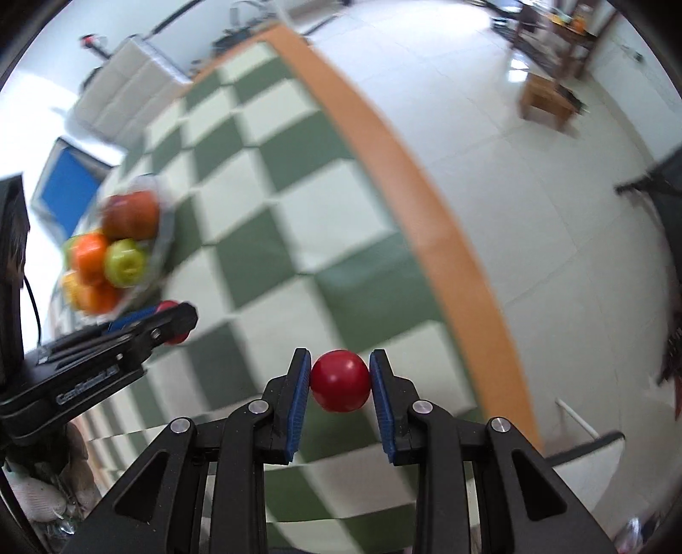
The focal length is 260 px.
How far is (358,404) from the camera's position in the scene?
0.113 m

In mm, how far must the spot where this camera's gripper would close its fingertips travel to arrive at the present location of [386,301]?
80

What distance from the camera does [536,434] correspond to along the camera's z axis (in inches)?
6.06

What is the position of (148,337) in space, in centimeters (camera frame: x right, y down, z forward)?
(-10.6, 2.7, 11.6)

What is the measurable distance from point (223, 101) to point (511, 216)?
3.183ft

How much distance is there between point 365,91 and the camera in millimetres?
980

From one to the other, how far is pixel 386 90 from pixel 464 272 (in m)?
1.204

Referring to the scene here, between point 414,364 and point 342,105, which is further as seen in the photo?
point 342,105

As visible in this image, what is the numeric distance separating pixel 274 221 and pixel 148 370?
249 mm

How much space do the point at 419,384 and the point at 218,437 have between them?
158 mm

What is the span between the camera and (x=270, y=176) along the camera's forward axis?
228 millimetres

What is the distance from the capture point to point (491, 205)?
828mm

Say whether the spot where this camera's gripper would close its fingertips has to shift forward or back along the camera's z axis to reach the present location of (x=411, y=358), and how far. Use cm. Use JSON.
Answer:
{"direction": "forward", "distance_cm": 5.9}

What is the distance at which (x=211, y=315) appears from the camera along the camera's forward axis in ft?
0.767

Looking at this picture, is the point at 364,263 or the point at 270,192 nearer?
the point at 364,263

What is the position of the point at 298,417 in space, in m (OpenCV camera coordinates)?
(-0.014, 0.043, 0.080)

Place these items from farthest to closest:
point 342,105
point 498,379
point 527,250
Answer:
1. point 527,250
2. point 342,105
3. point 498,379

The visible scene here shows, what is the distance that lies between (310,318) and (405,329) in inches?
2.95

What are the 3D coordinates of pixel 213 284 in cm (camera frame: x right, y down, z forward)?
(-12.2, -0.5, 23.5)

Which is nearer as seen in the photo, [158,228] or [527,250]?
[158,228]

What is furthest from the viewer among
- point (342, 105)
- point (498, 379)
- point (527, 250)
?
point (527, 250)

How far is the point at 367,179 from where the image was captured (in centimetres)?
20.5

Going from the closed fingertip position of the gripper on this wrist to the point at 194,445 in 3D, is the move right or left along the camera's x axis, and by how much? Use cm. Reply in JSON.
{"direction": "left", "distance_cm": 4.3}

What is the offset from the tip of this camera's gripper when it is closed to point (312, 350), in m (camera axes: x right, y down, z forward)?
(-0.023, 0.012, 0.077)

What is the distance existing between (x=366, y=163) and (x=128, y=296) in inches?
12.08

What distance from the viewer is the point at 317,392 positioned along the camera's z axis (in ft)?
0.370

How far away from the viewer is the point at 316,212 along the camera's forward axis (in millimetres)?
214
